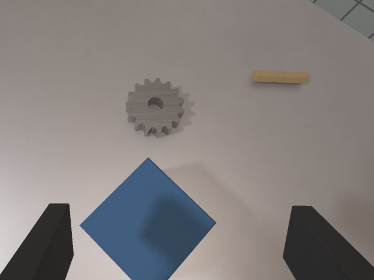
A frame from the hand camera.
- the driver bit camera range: 220 millimetres
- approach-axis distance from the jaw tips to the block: 38 millimetres
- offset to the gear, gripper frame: left: 4 millimetres; up: 21 millimetres; forward: 115 millimetres
